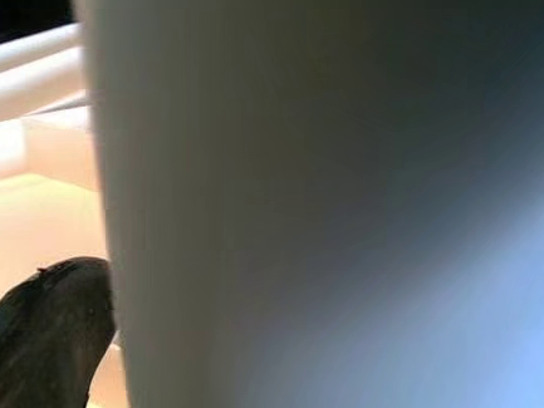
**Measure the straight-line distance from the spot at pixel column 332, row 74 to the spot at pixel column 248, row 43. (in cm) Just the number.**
0.9

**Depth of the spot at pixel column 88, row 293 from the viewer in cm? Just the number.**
7.8

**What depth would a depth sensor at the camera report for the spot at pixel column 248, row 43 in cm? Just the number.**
5.0

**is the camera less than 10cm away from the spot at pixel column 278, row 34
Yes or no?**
yes

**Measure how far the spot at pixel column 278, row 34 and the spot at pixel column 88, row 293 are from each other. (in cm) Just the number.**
5.2

